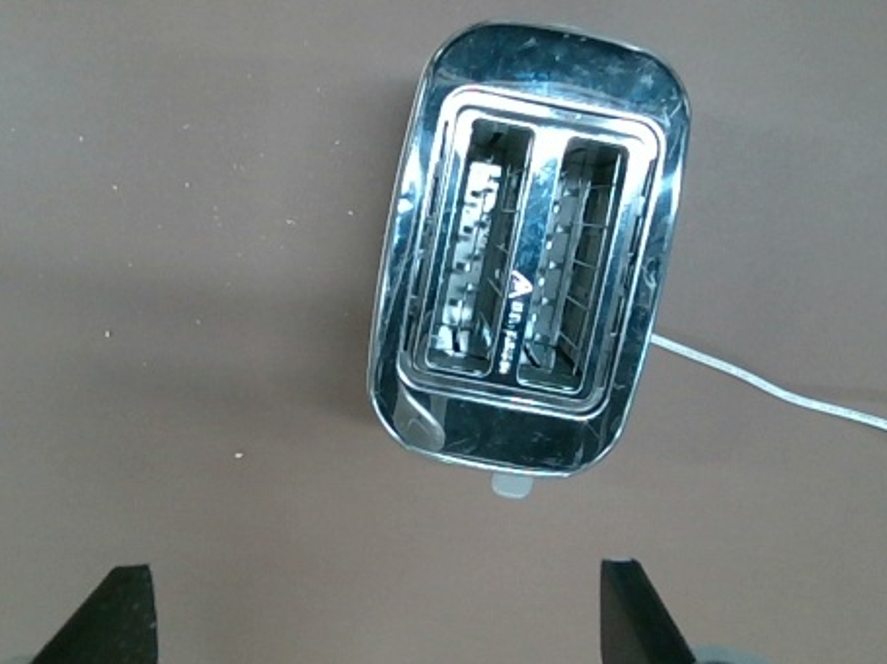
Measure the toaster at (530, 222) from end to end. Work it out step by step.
Actual size ≈ 24.2 cm
Edge pixels: (482, 466), (569, 31)
Size in the image = √((569 − 482)² + (466 − 31)²) = 444 px
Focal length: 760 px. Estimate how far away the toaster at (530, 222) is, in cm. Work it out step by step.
Depth = focal length × actual size / size in the image = 760 × 24.2 / 444 = 41.4 cm
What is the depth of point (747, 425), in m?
0.603
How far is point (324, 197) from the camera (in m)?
0.590
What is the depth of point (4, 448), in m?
0.620
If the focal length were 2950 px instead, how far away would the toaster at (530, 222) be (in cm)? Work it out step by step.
Depth = focal length × actual size / size in the image = 2950 × 24.2 / 444 = 160.8 cm
